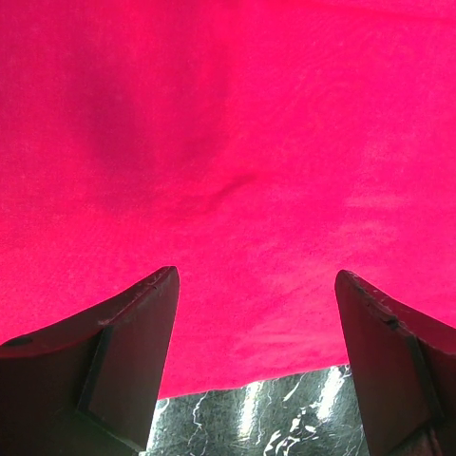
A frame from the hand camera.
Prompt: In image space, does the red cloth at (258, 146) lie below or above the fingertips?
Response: The red cloth at (258, 146) appears above the fingertips in the photo.

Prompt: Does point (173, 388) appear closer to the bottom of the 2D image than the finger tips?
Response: Yes.

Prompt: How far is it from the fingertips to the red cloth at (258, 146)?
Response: That's about 7.0 centimetres.

